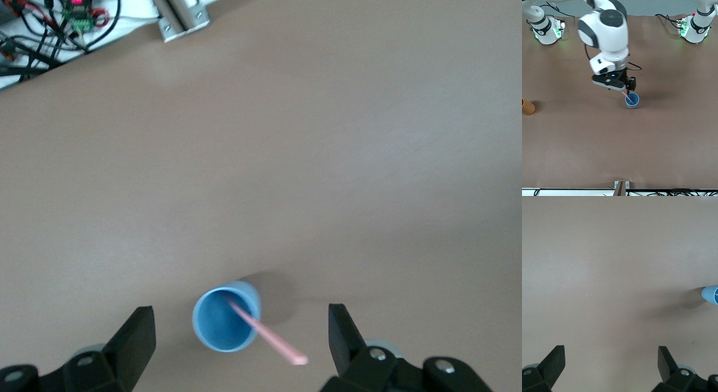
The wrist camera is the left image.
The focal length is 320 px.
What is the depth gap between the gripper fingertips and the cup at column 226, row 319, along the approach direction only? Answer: About 26.6 cm along the axis.
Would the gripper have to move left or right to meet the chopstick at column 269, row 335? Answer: Easy: right.
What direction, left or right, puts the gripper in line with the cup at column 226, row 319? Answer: That's left.
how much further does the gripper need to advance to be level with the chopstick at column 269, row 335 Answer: 13.2 cm.
